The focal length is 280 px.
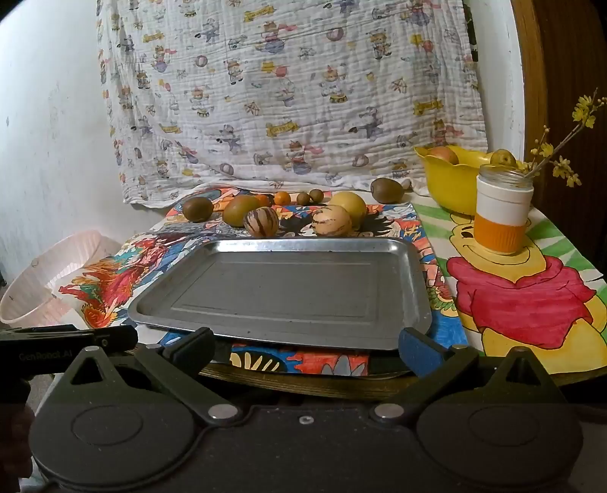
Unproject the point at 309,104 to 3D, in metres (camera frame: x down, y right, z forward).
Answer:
(-0.326, 0.005, 0.527)

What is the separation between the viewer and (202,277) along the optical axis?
34.7cm

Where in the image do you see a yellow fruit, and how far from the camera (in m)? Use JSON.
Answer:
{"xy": [350, 203], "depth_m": 0.414}

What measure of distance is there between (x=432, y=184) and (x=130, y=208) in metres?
0.89

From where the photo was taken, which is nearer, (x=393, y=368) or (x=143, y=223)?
(x=393, y=368)

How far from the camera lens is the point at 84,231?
90.5cm

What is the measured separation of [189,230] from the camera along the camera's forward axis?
512mm

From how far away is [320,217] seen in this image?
38.6 centimetres

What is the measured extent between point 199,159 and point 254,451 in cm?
71.0

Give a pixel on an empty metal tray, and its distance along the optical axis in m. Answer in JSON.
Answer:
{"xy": [288, 288], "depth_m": 0.307}

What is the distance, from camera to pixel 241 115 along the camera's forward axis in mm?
559

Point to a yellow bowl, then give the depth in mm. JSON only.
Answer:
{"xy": [452, 182], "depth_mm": 398}

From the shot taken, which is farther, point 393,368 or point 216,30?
point 216,30

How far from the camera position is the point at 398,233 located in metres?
0.39

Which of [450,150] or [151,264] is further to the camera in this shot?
[450,150]

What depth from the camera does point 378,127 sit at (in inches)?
20.67

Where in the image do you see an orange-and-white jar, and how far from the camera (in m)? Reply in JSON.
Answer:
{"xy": [503, 212], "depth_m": 0.290}

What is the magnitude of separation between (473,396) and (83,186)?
4.035 ft

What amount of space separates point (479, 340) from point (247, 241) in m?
0.32

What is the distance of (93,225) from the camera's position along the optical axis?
0.91 metres

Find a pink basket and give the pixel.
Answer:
[49,281]

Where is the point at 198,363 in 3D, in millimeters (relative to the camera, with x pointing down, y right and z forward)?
(43, -46, 109)
